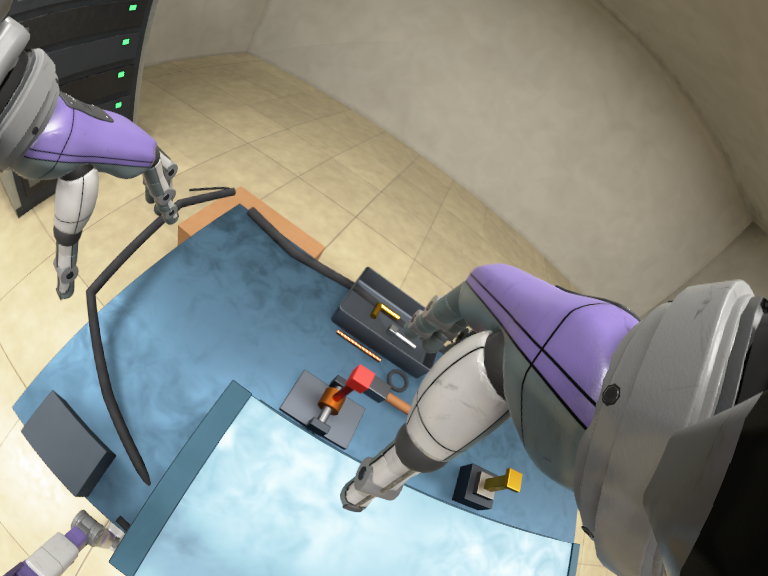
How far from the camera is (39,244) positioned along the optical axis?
983 millimetres

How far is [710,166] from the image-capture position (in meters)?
2.42

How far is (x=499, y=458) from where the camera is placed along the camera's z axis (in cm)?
71.3

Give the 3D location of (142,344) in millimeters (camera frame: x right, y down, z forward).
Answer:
(-450, 105, 458)

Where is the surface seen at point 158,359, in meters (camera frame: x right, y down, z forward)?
(-0.413, 0.131, 0.462)

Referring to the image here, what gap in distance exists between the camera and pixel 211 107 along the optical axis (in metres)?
2.45

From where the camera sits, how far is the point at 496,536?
0.37m

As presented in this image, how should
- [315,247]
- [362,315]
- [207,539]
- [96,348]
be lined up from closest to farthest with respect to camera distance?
1. [207,539]
2. [96,348]
3. [362,315]
4. [315,247]

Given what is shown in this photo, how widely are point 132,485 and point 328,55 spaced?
4.88 meters

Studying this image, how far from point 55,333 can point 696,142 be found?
20.738 feet

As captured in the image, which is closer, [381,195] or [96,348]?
[96,348]

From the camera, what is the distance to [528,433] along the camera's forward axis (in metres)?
0.06

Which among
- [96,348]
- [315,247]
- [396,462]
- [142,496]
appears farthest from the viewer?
[315,247]

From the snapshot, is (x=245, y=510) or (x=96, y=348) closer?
(x=245, y=510)

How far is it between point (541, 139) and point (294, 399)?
13.697 feet

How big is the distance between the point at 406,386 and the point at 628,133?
4357mm

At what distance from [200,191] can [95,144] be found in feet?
6.97

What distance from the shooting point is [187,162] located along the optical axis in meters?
1.91

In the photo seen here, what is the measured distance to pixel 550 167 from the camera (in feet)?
11.68

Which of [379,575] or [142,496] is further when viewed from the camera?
[142,496]

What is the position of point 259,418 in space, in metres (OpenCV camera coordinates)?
(-0.149, 0.156, 0.334)

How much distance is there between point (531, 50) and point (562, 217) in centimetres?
232.4

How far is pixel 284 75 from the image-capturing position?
3757 millimetres
